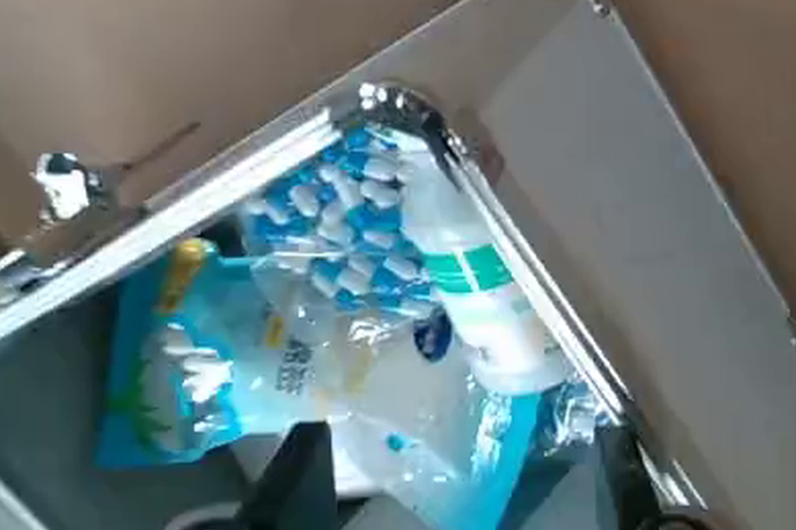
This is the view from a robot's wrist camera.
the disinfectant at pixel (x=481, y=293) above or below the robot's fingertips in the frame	above
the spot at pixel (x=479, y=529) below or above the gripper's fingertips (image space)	below
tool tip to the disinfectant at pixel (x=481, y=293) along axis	7.4 centimeters
